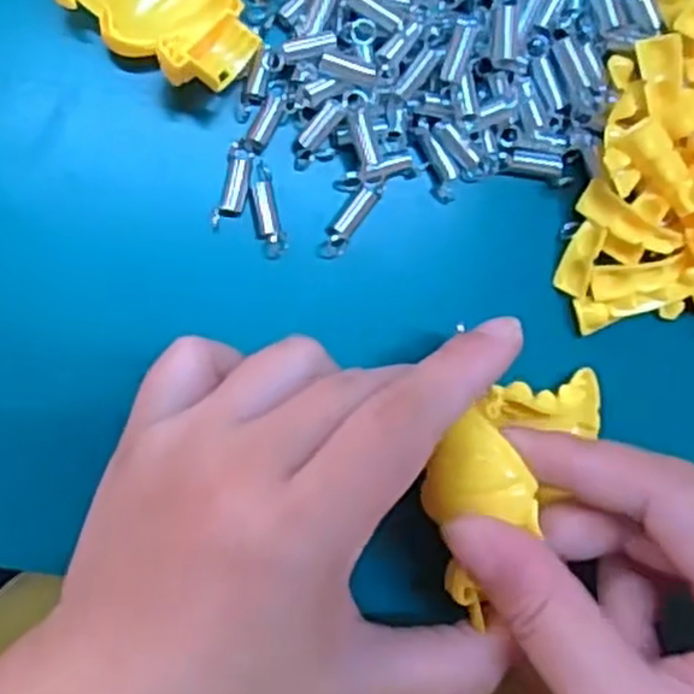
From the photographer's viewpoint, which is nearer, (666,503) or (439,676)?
(666,503)

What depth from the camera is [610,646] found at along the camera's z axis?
0.206 m

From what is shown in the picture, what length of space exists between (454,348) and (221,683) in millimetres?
101

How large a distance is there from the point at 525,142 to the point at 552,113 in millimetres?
12

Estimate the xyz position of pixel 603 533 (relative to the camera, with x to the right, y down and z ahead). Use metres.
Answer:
(0.064, 0.047, 0.223)

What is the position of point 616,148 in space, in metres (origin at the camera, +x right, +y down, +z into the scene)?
(0.076, -0.057, 0.241)

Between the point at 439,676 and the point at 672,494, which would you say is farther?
the point at 439,676

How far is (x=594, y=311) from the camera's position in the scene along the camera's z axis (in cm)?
26.4

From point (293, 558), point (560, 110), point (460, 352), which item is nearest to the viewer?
point (293, 558)

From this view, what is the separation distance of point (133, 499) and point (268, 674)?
55 millimetres

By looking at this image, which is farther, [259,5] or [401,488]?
[259,5]

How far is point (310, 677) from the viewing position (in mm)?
203

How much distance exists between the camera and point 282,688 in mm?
199

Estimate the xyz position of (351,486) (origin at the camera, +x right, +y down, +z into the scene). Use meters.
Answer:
(0.000, 0.033, 0.199)

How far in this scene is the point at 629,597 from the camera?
0.773ft

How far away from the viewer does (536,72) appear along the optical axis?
24.7cm

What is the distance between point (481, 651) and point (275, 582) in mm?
71

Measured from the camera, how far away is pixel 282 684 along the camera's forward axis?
19.9 centimetres

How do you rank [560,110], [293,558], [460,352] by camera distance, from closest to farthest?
[293,558]
[460,352]
[560,110]

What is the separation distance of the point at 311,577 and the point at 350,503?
0.063 ft

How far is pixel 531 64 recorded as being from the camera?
0.808 feet

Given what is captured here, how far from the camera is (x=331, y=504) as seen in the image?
0.197 metres

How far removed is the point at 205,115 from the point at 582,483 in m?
0.156
